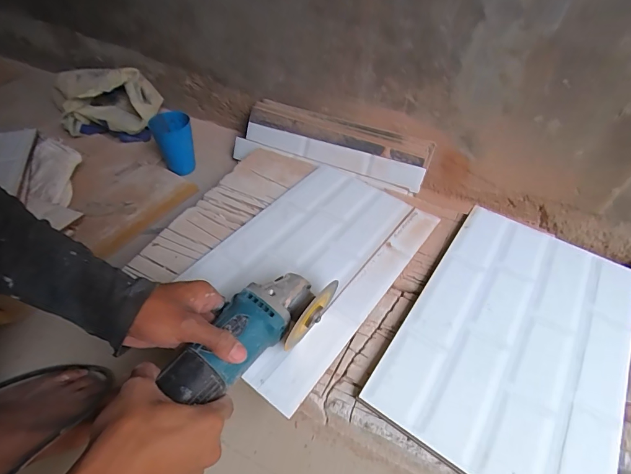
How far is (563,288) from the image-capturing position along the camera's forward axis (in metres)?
0.500

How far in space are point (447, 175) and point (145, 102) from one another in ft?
2.256

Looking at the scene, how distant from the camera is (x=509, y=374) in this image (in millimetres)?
420

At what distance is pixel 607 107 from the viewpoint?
1.748 feet

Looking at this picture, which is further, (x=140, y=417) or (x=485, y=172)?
(x=485, y=172)

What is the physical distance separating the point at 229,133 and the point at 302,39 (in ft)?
1.074

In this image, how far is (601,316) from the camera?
0.477m

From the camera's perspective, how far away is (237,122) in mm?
873

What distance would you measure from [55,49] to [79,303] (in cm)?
96.4

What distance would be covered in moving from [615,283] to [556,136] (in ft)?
0.800

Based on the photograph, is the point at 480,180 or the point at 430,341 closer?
the point at 430,341

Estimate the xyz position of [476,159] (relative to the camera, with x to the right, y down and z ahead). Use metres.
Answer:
(0.298, -0.144, 0.664)

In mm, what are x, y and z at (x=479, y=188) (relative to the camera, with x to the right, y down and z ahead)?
(323, -96, 706)

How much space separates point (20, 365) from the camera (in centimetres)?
50.7

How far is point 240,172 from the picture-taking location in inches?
27.10

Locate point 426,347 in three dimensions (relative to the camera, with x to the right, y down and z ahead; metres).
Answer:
(0.138, 0.136, 0.444)

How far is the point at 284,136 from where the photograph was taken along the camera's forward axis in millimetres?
757

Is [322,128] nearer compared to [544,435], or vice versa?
[544,435]

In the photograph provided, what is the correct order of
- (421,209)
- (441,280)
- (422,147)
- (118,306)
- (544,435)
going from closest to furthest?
(118,306) < (544,435) < (441,280) < (421,209) < (422,147)

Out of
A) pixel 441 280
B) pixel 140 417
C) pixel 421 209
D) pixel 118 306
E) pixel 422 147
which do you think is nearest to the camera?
pixel 140 417

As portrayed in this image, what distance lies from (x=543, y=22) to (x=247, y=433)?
68.5 centimetres

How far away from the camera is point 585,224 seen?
25.82 inches

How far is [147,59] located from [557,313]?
0.966m
